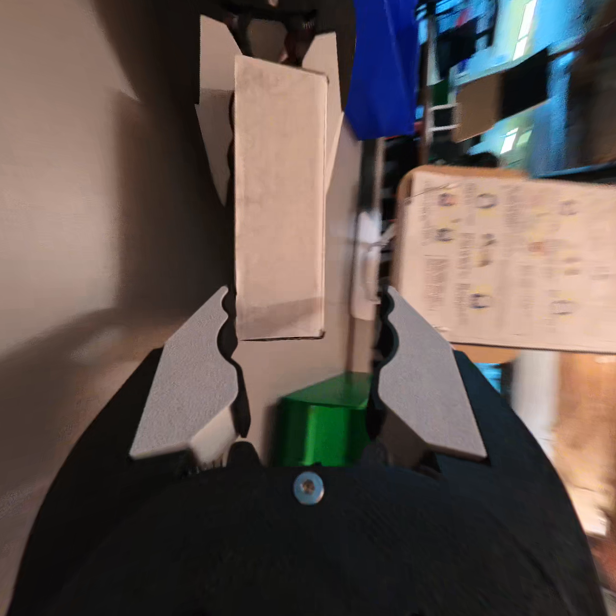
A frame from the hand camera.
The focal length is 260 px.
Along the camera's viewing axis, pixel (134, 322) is 166 mm out.
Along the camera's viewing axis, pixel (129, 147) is 159 mm out.
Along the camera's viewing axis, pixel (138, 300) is 167 mm out.
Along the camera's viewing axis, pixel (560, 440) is 4637 mm out.
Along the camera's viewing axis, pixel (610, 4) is 4260 mm out.
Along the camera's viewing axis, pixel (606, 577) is 3393 mm out.
